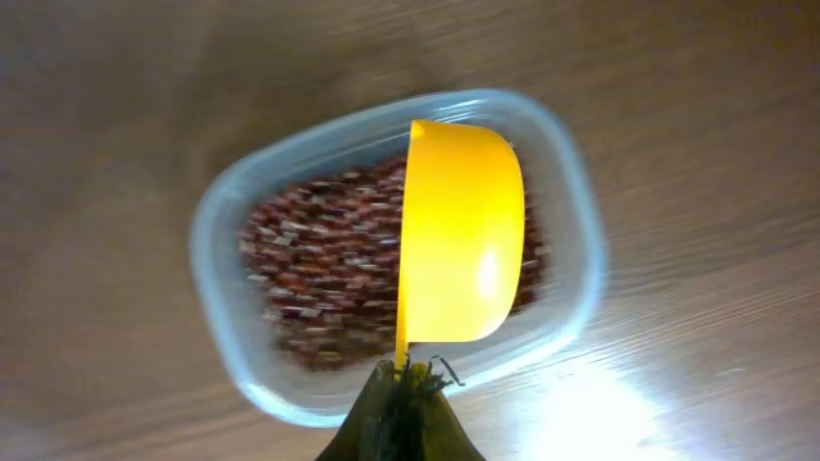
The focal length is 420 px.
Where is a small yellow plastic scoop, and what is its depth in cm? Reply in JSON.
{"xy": [463, 219], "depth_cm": 9.3}
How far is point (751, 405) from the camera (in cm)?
26.2
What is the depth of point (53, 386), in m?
0.23
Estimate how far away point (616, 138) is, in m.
0.25
